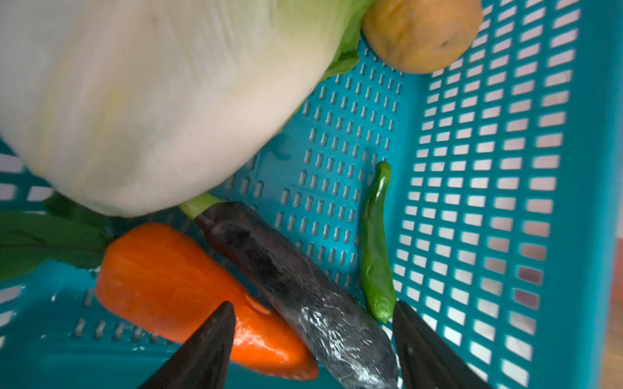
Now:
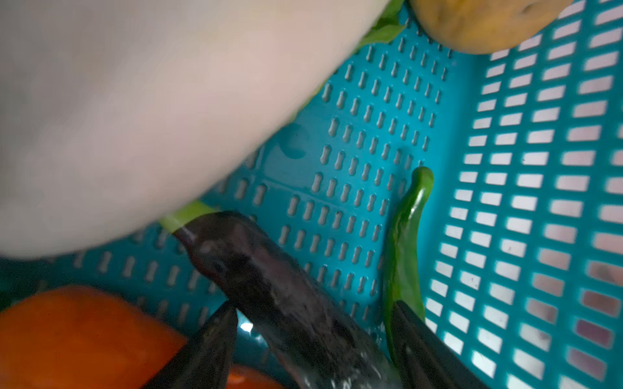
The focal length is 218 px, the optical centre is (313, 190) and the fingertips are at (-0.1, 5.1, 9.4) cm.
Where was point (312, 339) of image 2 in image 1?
[302, 287]
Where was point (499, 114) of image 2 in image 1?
[438, 118]
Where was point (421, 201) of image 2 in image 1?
[383, 187]
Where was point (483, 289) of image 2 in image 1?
[432, 250]
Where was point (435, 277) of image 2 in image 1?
[400, 247]
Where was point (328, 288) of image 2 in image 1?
[315, 260]
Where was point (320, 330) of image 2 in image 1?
[306, 280]
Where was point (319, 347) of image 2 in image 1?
[307, 292]
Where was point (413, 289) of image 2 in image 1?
[382, 257]
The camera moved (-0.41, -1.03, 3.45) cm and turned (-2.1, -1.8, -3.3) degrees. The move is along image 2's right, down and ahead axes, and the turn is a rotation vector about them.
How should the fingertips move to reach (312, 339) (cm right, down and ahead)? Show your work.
In image 1: (302, 287)
Lens distortion: small
Corrected for the turn = (302, 287) rotated by (2.1, 1.8, 3.3) degrees = (304, 277)
Parallax in y = 277 - 339 = -62 px
Pixels from centre = 277 - 190 = 87 px
Depth = (focal length × move down - pixels from centre × move ahead) / parallax = (218 × (-1.03) - 87 × 3.45) / (-62) = (-224.54 - 300.15) / (-62) = -524.69 / (-62) = 8.5 cm
Right of the camera ≈ 0.0 cm
Down from the camera ≈ 5.4 cm
From the fingertips = (right, down, depth) - fingertips = (0.0, 5.4, 8.5) - (-0.1, 5.1, 9.4) = (0.1, 0.3, -0.9) cm
Between the fingers? yes
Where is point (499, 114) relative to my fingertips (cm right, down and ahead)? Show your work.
In image 1: (438, 118)
Lens distortion: small
Corrected for the turn = (438, 118) rotated by (2.1, 1.8, 3.3) degrees = (453, 115)
Parallax in x = 453 - 499 = -46 px
Pixels from centre = 453 - 313 = 140 px
Depth = (focal length × move right - pixels from centre × move ahead) / parallax = (218 × (-0.41) - 140 × 3.45) / (-46) = (-89.38 - 483) / (-46) = -572.38 / (-46) = 12.4 cm
Right of the camera ≈ 10.6 cm
Down from the camera ≈ -4.1 cm
From the fingertips = (right, down, depth) - fingertips = (10.6, -4.1, 12.4) - (-0.1, 5.1, 9.4) = (10.7, -9.2, 3.0) cm
Between the fingers? no
